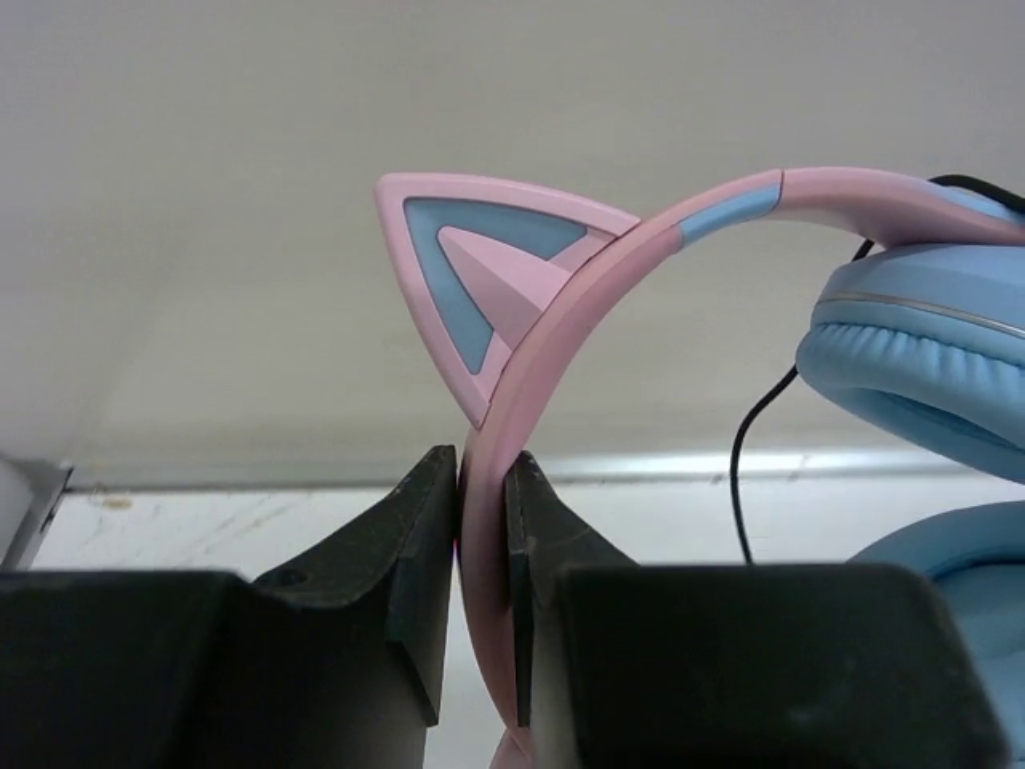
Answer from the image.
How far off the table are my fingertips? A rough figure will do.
About 360 millimetres.
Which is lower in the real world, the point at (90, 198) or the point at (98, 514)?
The point at (98, 514).
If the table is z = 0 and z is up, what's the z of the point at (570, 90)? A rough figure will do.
About 331 millimetres.
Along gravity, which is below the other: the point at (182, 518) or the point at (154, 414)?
The point at (182, 518).
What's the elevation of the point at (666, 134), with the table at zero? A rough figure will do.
About 305 millimetres.
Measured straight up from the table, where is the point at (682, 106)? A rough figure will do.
About 320 millimetres.
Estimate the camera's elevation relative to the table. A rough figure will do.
About 488 millimetres.
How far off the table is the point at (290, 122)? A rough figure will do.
About 325 millimetres.
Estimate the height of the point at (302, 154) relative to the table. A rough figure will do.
About 306 millimetres.
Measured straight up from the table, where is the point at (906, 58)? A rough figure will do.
About 336 millimetres.
